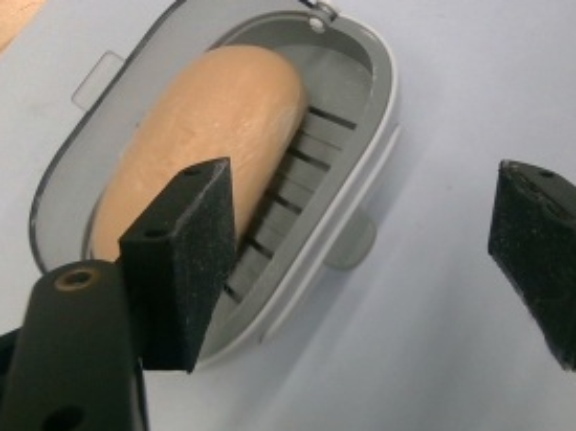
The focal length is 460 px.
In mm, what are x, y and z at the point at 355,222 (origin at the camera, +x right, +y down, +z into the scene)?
(28, 3, 189)

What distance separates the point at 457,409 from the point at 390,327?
0.041m

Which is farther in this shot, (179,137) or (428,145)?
(428,145)

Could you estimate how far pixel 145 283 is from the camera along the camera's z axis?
79 mm

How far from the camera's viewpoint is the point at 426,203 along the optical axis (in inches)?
7.35

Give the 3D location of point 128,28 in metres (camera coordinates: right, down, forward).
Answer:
(-0.072, -0.085, 0.212)

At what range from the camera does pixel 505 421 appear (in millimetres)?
173

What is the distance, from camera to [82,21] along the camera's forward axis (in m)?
0.214

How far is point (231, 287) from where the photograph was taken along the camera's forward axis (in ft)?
0.503

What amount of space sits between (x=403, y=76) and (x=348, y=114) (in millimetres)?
47

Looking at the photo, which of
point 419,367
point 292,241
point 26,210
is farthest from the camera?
point 26,210

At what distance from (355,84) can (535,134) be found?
0.084 metres

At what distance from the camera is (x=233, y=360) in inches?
7.35

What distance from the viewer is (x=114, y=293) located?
7.3cm

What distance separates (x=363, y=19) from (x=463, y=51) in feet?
0.155

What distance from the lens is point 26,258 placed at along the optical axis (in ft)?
0.660

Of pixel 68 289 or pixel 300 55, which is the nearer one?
pixel 68 289

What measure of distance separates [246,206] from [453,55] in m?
0.117

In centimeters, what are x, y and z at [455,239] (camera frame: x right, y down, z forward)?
(7.0, 1.0, 18.3)

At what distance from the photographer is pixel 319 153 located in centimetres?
16.2

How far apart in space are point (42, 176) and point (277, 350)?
122mm

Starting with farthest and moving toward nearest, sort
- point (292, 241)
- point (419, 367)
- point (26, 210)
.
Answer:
point (26, 210)
point (419, 367)
point (292, 241)

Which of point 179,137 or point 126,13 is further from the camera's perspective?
point 126,13
